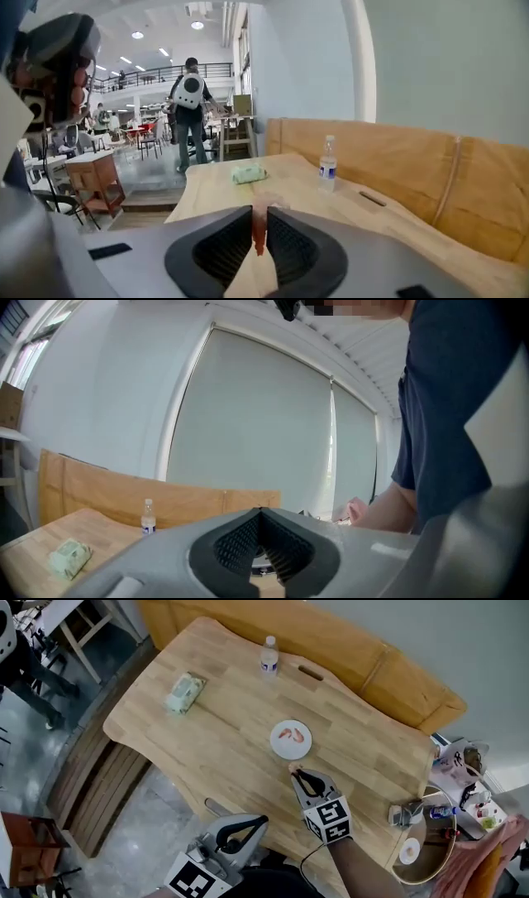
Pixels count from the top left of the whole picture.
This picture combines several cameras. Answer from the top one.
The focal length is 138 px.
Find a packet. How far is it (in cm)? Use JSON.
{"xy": [248, 174], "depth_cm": 65.2}
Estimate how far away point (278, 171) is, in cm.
76.9
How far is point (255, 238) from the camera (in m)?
0.102
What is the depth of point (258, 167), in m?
0.673
